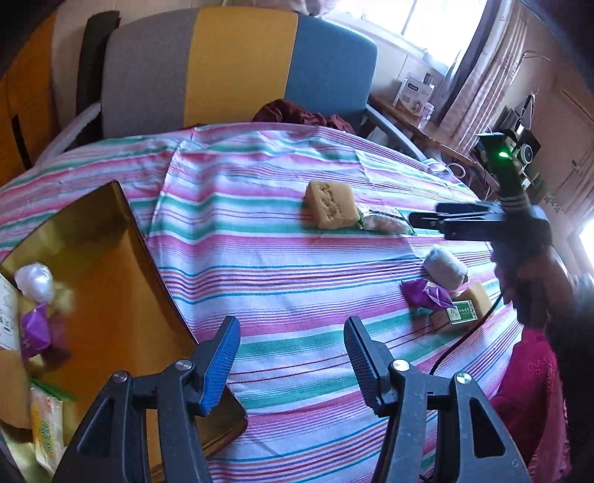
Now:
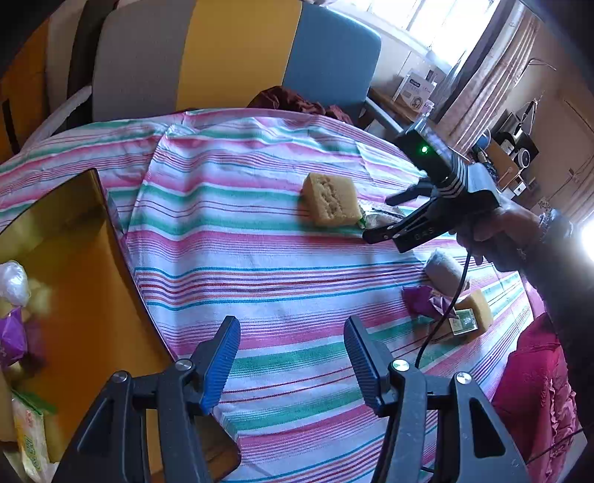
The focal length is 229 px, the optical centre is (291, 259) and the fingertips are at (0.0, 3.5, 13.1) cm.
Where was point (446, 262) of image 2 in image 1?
[443, 257]
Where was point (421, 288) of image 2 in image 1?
[418, 281]
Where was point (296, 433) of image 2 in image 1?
[301, 413]
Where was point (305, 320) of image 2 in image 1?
[308, 310]
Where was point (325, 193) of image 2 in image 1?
[325, 198]
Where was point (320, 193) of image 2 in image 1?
[320, 198]
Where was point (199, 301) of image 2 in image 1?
[214, 294]
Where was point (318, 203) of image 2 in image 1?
[319, 207]
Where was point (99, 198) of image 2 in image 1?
[122, 207]
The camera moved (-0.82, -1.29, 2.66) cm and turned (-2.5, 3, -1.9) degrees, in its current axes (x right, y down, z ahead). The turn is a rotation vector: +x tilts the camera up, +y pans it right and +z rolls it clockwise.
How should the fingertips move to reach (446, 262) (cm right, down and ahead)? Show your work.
Match in image 1: (443, 257)
Lens distortion: too large to triangulate
Depth by eye ≈ 25.7 cm
Right of the camera ≈ 20.8 cm
Down from the camera ≈ 0.5 cm
From the fingertips = (right, down, depth) - fingertips = (20.8, 0.5, 25.7) - (0.0, 3.5, 13.1) = (20.8, -3.0, 12.6) cm
Would the fingertips close on that exact spot? no
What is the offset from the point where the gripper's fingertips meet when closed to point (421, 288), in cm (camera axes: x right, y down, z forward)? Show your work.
Match in image 1: (418, 281)
Lens distortion: too large to triangulate
Depth by eye ≈ 23.1 cm
Right of the camera ≈ 14.9 cm
Down from the camera ≈ 3.3 cm
From the fingertips = (right, down, depth) - fingertips = (14.9, 3.3, 23.1) - (0.0, 3.5, 13.1) = (14.9, -0.2, 10.0) cm
Would the fingertips close on that exact spot? no
